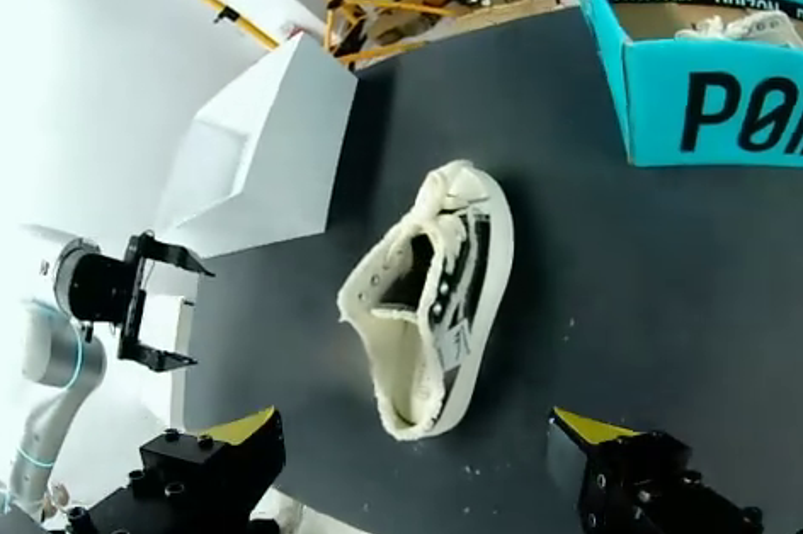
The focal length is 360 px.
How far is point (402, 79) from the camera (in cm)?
47.7
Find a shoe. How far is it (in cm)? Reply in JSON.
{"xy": [443, 269], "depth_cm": 27.0}
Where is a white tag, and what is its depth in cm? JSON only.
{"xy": [455, 347], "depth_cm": 28.7}
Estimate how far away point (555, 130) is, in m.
0.33
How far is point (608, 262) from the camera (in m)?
0.28
